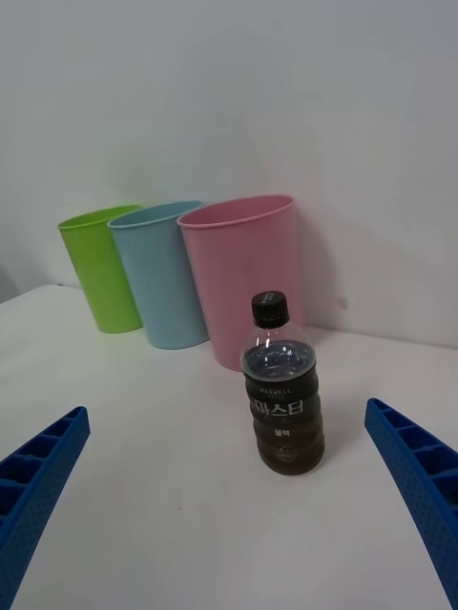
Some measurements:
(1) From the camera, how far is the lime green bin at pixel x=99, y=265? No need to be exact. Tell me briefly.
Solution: The lime green bin at pixel x=99, y=265 has a depth from the camera of 68 cm.
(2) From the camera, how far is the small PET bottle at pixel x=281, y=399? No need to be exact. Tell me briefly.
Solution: The small PET bottle at pixel x=281, y=399 has a depth from the camera of 33 cm.
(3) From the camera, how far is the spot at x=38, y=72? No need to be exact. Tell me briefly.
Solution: The spot at x=38, y=72 has a depth from the camera of 77 cm.
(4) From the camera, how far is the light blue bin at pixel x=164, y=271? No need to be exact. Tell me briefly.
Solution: The light blue bin at pixel x=164, y=271 has a depth from the camera of 58 cm.
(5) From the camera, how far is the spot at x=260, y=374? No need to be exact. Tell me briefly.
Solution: The spot at x=260, y=374 has a depth from the camera of 33 cm.
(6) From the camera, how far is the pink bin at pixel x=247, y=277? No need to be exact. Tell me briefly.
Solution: The pink bin at pixel x=247, y=277 has a depth from the camera of 48 cm.
